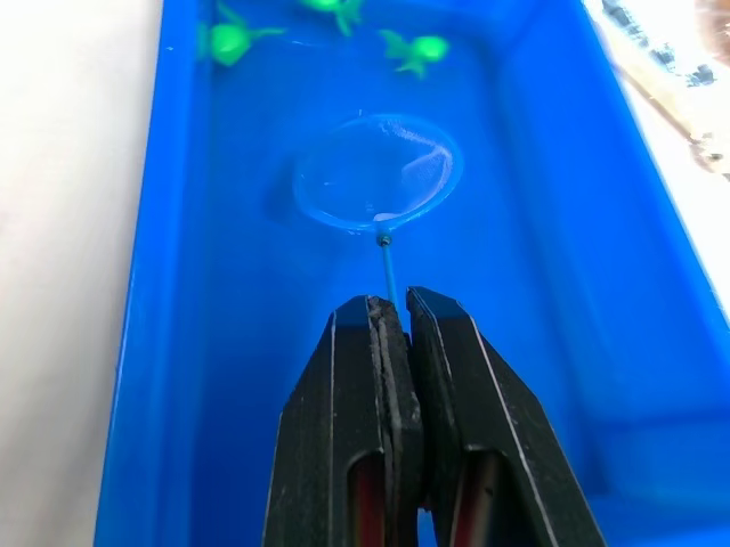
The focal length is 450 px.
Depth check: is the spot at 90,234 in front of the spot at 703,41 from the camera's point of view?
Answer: yes
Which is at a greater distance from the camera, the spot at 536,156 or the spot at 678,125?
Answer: the spot at 678,125
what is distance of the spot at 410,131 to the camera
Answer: 20.0 cm
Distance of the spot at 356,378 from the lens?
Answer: 6.3 cm
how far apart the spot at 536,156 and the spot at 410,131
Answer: 6.7 cm
